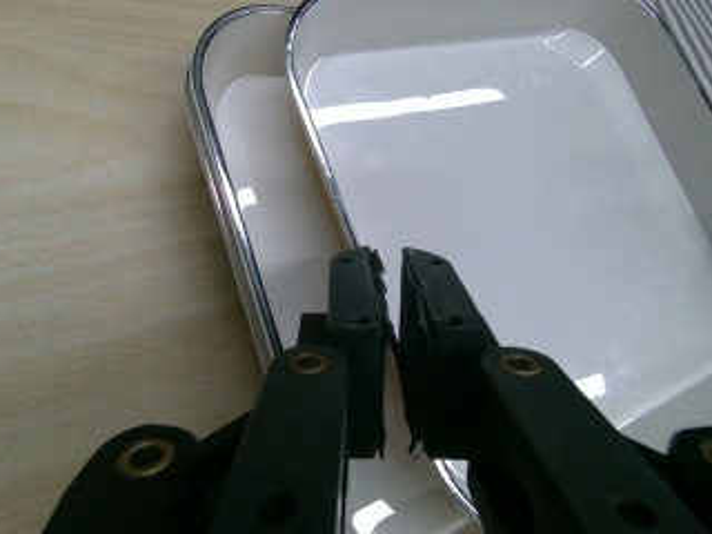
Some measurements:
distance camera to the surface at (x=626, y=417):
15.4 cm
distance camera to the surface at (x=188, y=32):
14.6 cm
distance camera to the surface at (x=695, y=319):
17.9 cm
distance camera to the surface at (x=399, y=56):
16.5 cm
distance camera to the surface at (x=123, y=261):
11.3 cm
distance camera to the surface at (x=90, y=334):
10.4 cm
